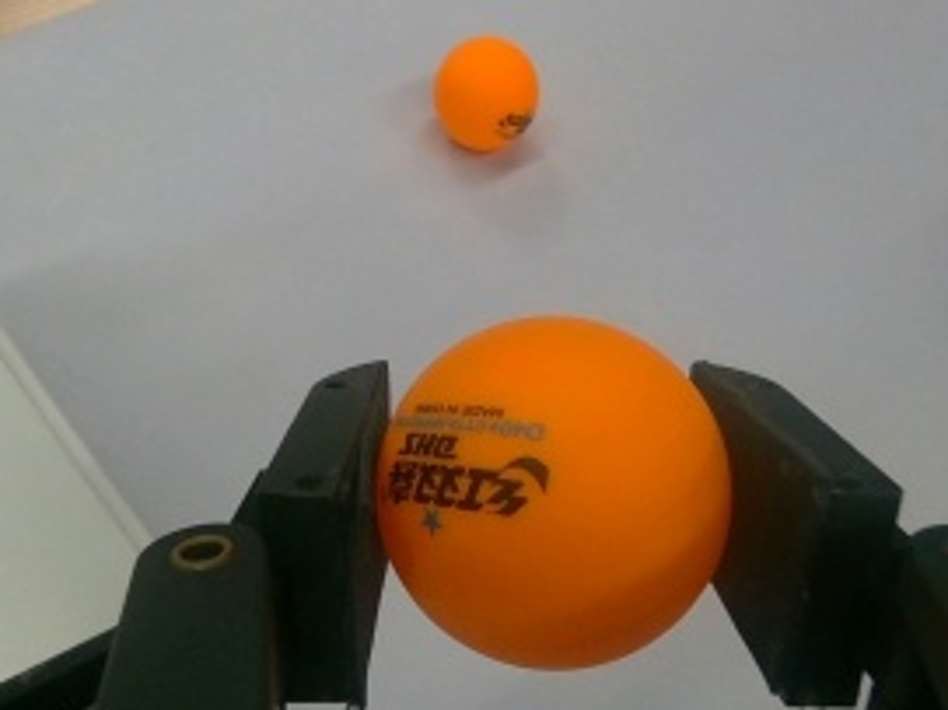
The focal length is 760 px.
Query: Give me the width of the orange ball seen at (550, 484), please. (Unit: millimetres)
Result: 41 millimetres
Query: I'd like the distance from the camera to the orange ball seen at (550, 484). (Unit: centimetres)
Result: 8.1 centimetres
